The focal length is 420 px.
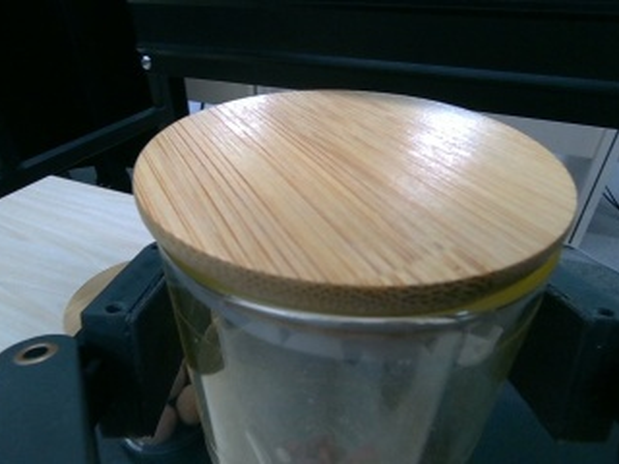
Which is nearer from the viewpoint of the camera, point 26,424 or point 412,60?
point 26,424

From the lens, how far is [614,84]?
0.628 ft

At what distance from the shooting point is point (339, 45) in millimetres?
230

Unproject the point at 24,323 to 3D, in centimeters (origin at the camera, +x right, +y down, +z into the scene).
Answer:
(-21.8, 7.0, 31.1)

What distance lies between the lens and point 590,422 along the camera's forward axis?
0.07 m

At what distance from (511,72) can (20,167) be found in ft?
0.84

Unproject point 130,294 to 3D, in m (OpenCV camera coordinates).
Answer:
(-0.031, 0.011, 0.072)

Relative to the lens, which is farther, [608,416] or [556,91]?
[556,91]

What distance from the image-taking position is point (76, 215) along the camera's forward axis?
0.44m

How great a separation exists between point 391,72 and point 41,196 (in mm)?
436

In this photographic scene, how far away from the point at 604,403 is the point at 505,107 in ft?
0.57

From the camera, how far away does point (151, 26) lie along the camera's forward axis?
0.27m

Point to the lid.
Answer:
(354, 182)

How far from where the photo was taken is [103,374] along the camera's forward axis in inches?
2.68

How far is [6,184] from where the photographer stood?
0.705 ft

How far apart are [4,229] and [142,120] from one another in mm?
244

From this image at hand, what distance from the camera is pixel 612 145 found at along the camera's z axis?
126.9 centimetres

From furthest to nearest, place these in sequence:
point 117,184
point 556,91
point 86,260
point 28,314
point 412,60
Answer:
point 117,184
point 86,260
point 28,314
point 412,60
point 556,91
